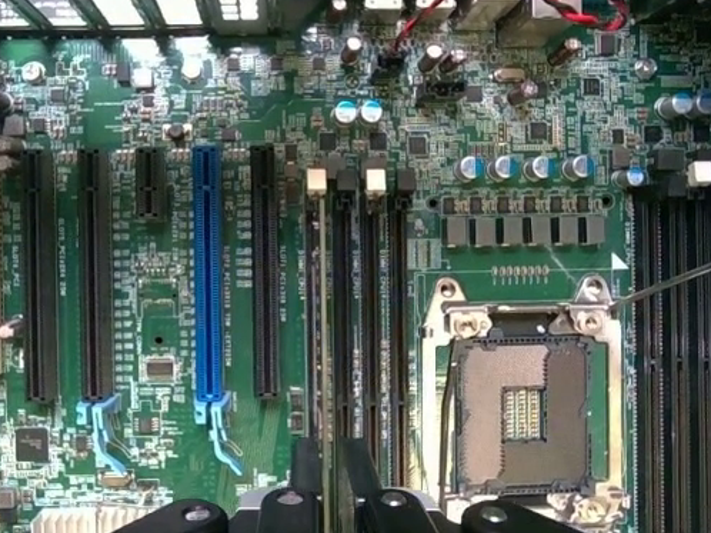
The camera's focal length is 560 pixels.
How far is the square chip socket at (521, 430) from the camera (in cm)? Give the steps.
Physical span ≈ 5.8 cm
Edges: (521, 337), (521, 493)
Apparent span = 493 - 337 = 156 px
Depth = focal length · physical span / apparent span = 560 · 5.8 / 156 = 20.8 cm
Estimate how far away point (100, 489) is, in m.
0.206
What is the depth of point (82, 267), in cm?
20.1
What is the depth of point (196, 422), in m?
0.208
